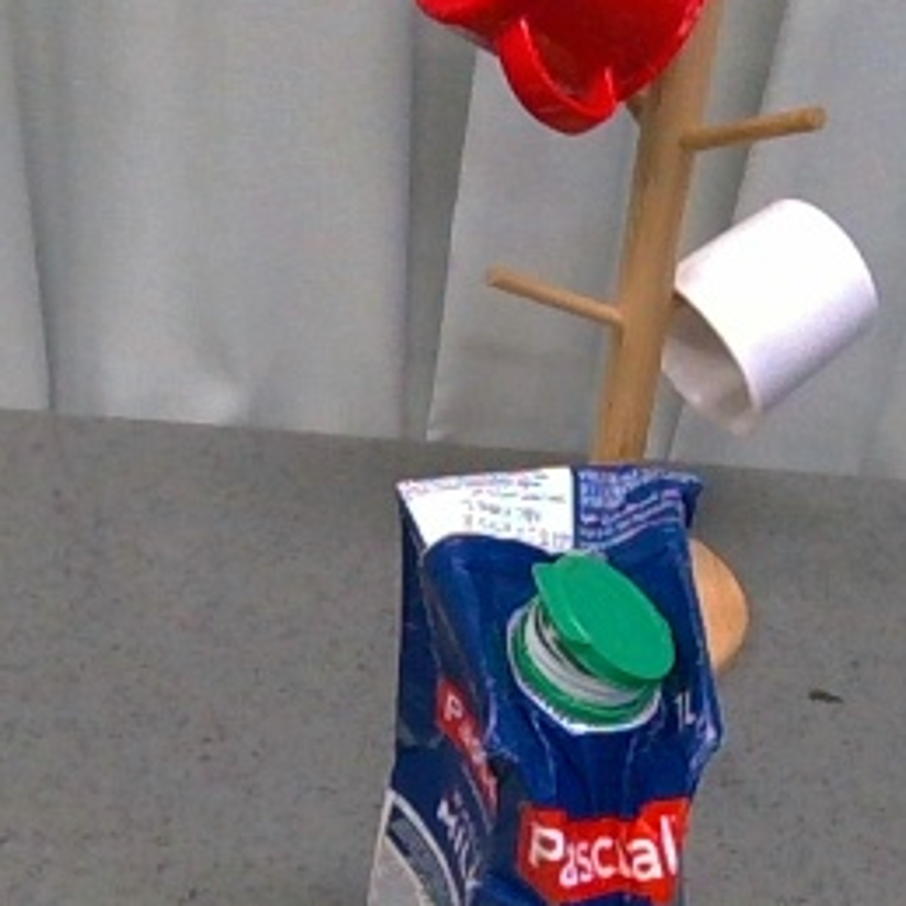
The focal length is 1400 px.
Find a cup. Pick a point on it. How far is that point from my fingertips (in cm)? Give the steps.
Where the fingertips would meet: pixel (521, 818), depth ≈ 10.2 cm
Cup: pixel (774, 295), depth ≈ 51.8 cm
Forward = object depth - fingertip depth = 51.8 - 10.2 = 41.6 cm
Right of the fingertips ≈ 13.6 cm
Down from the fingertips ≈ -11.8 cm
Total distance = √(forward² + right² + down²) = √(41.6² + 13.6² + (-11.8)²) = 45.3 cm
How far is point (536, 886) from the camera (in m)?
0.27
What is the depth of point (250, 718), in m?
0.54
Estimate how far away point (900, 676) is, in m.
0.58
